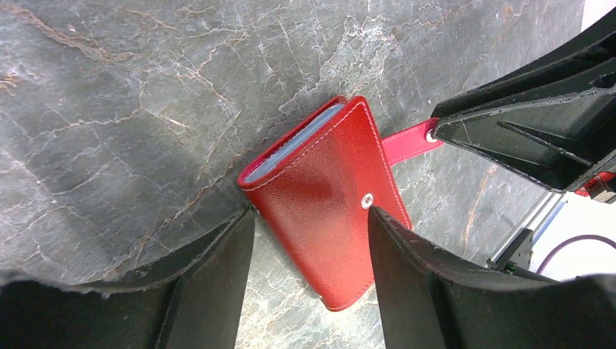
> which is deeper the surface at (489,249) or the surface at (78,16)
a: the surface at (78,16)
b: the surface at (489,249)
b: the surface at (489,249)
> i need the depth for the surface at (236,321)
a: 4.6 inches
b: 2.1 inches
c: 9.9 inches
a: 4.6 inches
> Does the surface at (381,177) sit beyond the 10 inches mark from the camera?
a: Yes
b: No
b: No
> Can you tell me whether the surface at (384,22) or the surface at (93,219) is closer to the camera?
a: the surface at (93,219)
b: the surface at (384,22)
a: the surface at (93,219)
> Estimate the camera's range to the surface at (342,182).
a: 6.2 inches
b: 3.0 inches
a: 6.2 inches
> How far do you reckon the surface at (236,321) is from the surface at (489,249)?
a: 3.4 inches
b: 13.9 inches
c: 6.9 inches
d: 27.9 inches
b: 13.9 inches
